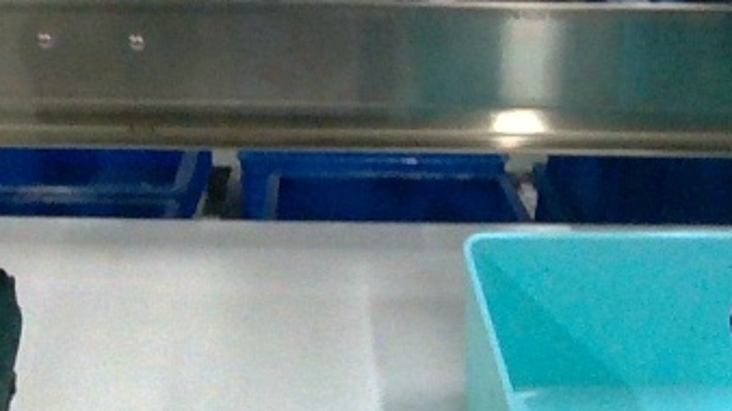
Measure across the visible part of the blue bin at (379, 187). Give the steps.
Real span ≈ 37.9 cm
Endpoints: (243, 185), (513, 189)
Span in the image = √((513 - 243)² + (189 - 185)²) = 270 px
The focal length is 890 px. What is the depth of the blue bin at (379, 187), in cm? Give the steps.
Distance from the camera = focal length · real span / span in the image = 890 · 37.9 / 270 = 124.9 cm
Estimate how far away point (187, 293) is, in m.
0.555
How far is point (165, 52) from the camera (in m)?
0.541
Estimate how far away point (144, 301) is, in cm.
54.8
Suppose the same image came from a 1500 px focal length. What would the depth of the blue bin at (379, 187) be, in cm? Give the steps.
Distance from the camera = focal length · real span / span in the image = 1500 · 37.9 / 270 = 210.6 cm
